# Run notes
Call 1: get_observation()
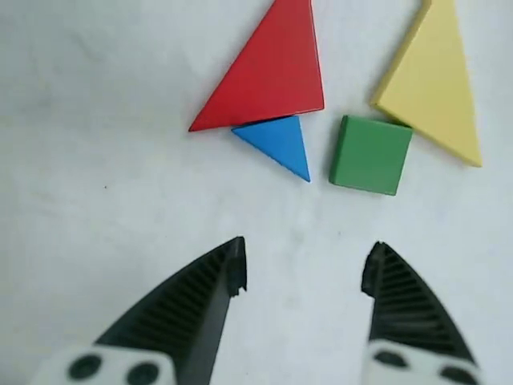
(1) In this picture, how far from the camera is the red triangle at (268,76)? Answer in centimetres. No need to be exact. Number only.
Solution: 18
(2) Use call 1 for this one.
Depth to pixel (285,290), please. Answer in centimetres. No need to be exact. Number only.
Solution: 21
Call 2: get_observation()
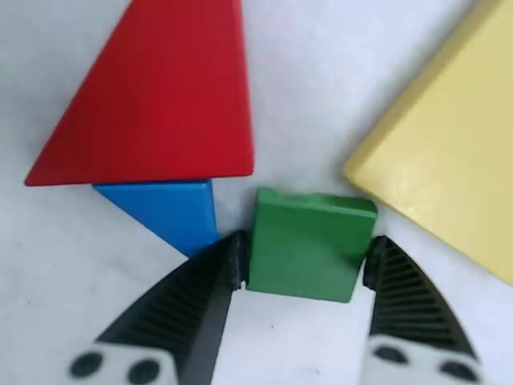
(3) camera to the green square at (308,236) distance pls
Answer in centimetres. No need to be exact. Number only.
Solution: 12
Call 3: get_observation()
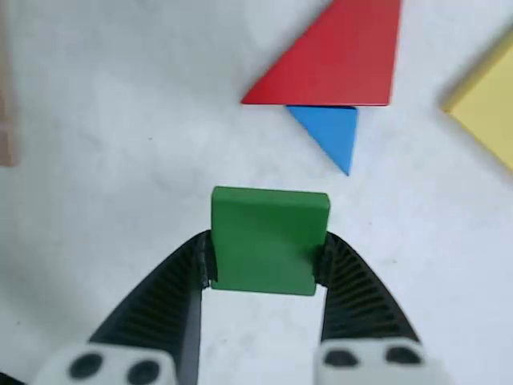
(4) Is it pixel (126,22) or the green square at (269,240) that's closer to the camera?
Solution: green square at (269,240)
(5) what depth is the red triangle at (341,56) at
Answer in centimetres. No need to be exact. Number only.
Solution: 16
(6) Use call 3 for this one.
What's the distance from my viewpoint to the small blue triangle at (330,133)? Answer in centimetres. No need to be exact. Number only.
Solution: 17
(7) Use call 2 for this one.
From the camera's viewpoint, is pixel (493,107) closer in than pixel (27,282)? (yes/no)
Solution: Yes.
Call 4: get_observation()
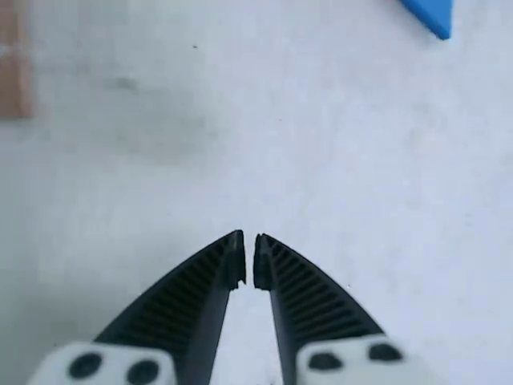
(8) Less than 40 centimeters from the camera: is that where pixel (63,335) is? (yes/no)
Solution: Yes.
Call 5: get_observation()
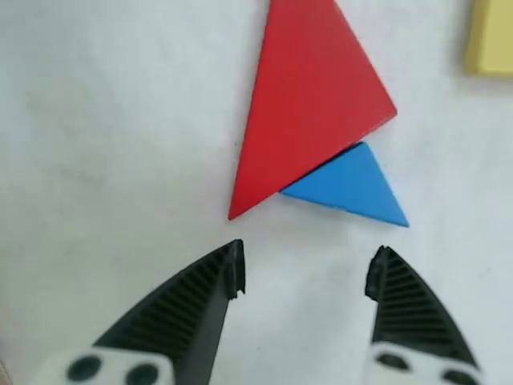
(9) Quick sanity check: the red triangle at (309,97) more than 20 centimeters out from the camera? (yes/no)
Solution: No.
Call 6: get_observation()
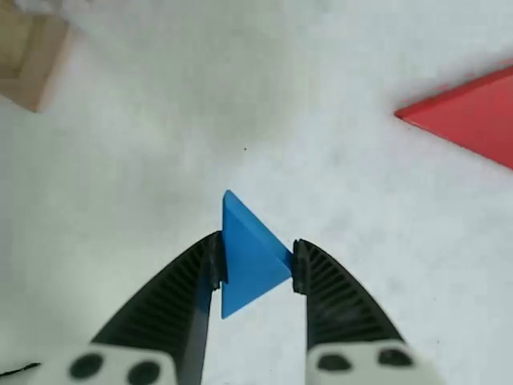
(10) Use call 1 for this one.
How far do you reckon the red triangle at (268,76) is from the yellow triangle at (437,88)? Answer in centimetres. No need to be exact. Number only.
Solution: 9
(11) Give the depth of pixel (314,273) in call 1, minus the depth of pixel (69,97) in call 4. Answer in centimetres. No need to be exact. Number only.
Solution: 5
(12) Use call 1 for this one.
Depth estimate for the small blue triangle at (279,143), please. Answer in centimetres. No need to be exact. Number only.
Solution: 19
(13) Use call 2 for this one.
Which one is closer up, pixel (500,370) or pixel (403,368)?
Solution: pixel (403,368)
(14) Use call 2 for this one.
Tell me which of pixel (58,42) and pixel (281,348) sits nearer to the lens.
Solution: pixel (58,42)
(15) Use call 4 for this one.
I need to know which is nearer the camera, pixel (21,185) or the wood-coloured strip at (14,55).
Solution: wood-coloured strip at (14,55)
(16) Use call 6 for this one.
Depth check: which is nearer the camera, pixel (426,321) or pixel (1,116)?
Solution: pixel (1,116)
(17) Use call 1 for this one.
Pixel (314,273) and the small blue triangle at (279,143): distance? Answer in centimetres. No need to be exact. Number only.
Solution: 8
